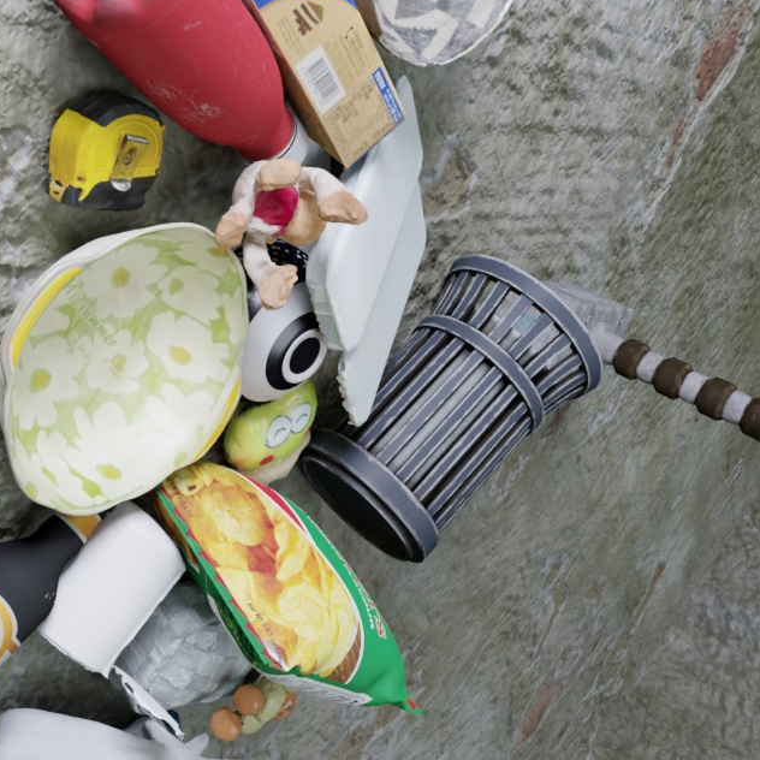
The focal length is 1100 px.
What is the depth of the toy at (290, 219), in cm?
67.4
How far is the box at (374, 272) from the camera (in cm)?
81.1
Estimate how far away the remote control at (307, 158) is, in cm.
78.1
